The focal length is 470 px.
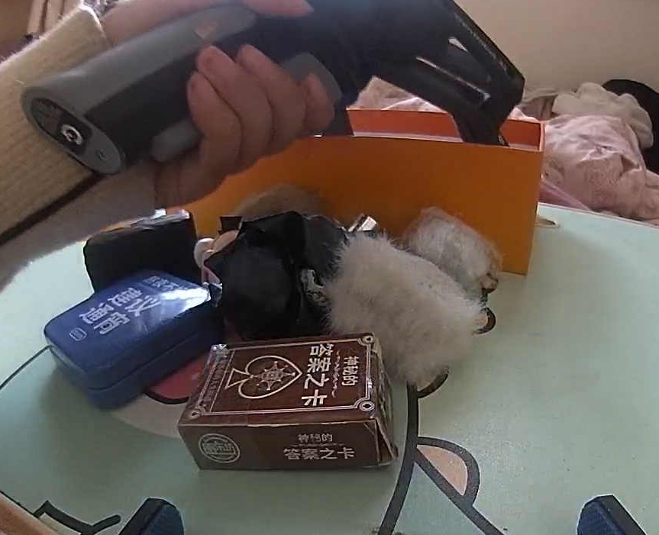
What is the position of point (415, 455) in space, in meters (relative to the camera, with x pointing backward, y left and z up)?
(-0.130, -0.025, -0.055)

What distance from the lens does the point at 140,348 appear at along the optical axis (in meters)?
0.16

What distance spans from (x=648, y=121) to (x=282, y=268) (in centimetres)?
109.4

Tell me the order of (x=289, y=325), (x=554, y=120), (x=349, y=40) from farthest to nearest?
(x=554, y=120), (x=349, y=40), (x=289, y=325)

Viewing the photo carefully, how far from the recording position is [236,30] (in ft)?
0.51

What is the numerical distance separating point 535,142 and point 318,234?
189 millimetres

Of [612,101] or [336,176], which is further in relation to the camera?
[612,101]

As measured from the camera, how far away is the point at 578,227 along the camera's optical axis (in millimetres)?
296

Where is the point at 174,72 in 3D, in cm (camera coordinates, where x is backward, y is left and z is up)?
(-13.8, 5.0, 6.5)

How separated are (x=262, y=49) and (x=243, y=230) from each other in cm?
6.9

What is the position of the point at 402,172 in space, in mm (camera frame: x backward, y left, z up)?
(-227, -34, 47)

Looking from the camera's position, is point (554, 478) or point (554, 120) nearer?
point (554, 478)

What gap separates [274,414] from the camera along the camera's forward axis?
121mm

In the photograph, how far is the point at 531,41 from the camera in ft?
3.77

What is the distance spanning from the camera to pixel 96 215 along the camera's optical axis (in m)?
0.16

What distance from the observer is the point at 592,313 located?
19.7 centimetres

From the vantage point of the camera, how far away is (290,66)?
6.74 inches

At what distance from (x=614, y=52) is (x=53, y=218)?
1.37 meters

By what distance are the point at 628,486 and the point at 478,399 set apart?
60mm

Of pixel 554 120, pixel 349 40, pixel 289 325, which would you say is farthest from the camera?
pixel 554 120

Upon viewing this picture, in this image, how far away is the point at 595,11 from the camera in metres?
1.01

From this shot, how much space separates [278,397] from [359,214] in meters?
0.14

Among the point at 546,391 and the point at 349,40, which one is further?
the point at 349,40
